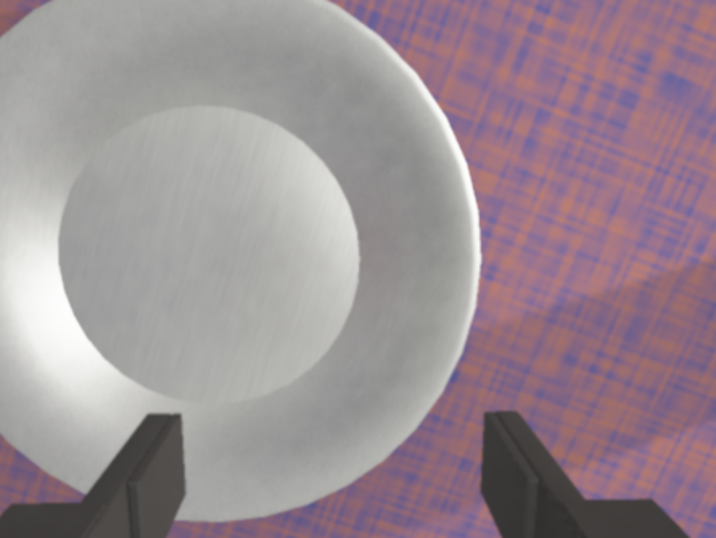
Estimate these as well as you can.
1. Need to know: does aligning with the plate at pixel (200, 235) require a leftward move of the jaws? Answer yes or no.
yes
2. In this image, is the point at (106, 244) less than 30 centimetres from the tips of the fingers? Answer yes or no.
yes
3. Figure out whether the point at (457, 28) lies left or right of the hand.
right
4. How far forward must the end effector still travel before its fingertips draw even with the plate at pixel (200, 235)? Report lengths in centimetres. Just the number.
9.8
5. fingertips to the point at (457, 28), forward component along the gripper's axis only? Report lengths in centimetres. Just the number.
10.5
